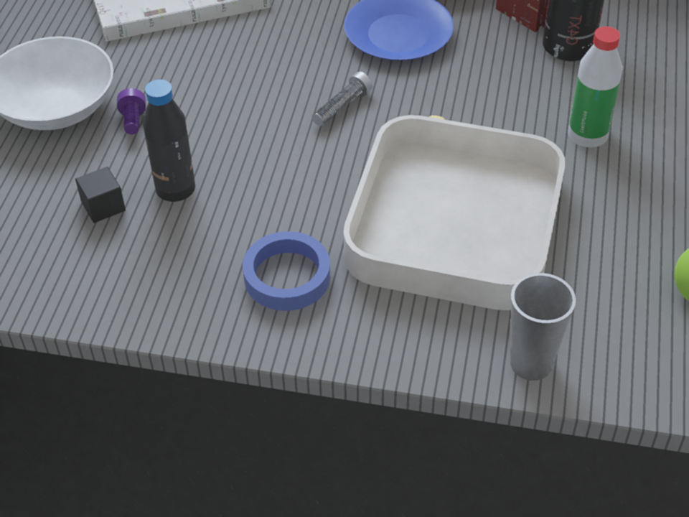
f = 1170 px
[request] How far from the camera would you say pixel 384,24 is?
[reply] It's roughly 1.67 meters from the lens.
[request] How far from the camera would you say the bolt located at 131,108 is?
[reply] It's roughly 1.52 meters from the lens.
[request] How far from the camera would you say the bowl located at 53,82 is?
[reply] It's roughly 1.59 meters from the lens.
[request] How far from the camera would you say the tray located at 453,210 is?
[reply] It's roughly 1.43 meters from the lens.
